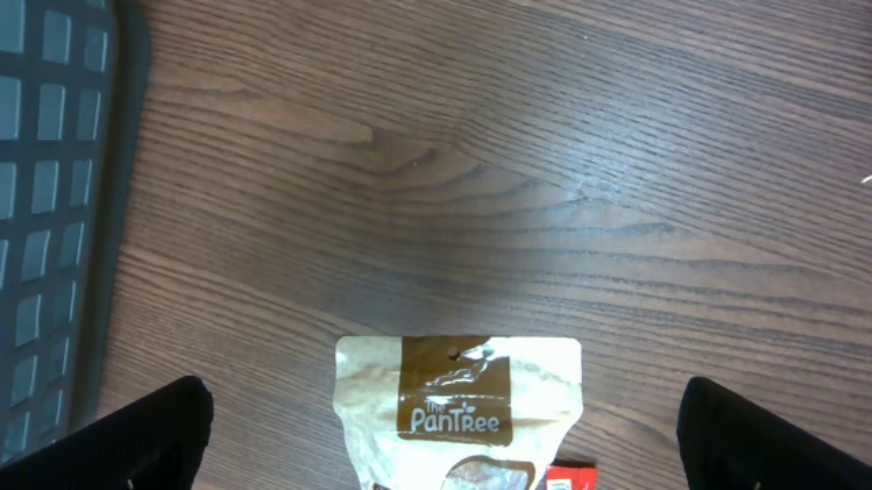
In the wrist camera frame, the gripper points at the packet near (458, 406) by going down.
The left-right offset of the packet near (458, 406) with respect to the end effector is 0.013 m to the right.
